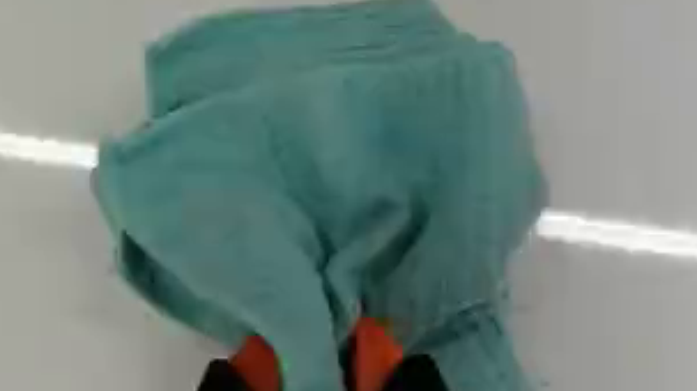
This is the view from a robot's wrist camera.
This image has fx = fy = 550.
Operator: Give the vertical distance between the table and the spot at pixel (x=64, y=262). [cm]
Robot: About 0.0 centimetres
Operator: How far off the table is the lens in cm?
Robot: About 21.5 centimetres
